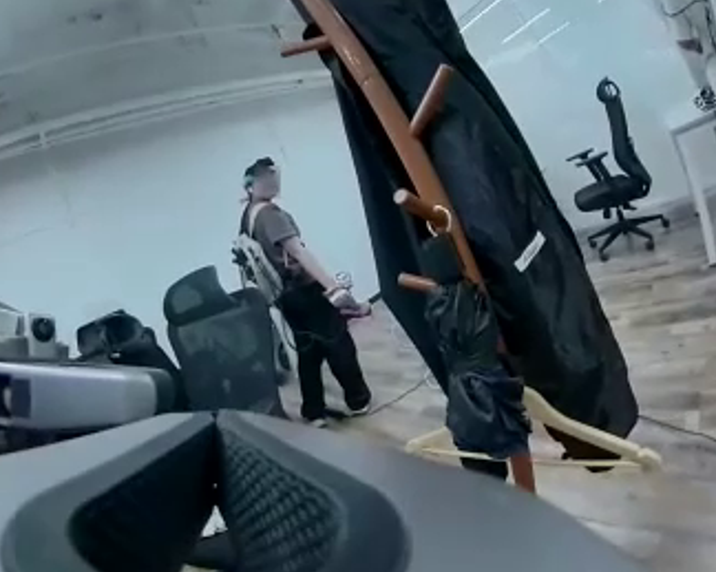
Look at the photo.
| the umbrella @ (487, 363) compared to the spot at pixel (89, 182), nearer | The umbrella @ (487, 363). |
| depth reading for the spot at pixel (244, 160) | 3.32 metres. |
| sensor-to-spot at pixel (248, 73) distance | 3.19 metres. |
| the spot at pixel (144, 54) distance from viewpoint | 2.38 metres. |
